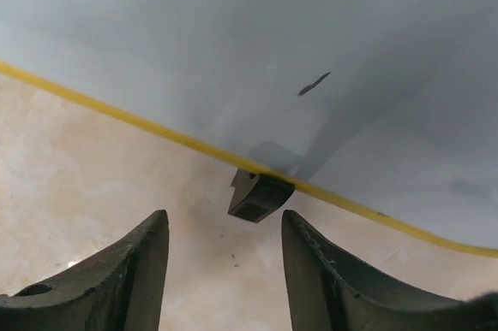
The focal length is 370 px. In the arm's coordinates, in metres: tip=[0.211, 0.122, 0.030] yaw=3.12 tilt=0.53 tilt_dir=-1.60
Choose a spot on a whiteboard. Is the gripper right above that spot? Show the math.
Whiteboard: at (441, 129)
Where the gripper would land: (226, 197)
Offset right in the picture ≈ 0.090 m
Offset up in the picture ≈ 0.032 m
Picture right, in the arm's axes = (cos(yaw), sin(yaw)) = (cos(3.12), sin(3.12)) = (-1.000, 0.022)
Picture up, in the arm's axes = (-sin(yaw), cos(yaw)) = (-0.022, -1.000)
Move = offset right · picture right + offset up · picture up = 0.090 · (-1.000, 0.022) + 0.032 · (-0.022, -1.000) = (-0.091, -0.030) m
New position = tip + move = (0.211, 0.122) + (-0.091, -0.030) = (0.120, 0.092) m
Distance to move = √((-0.091)² + (-0.030)²) = 0.096 m
Lined up (within 0.02 m)? 0.096 ≥ 0.02, so no
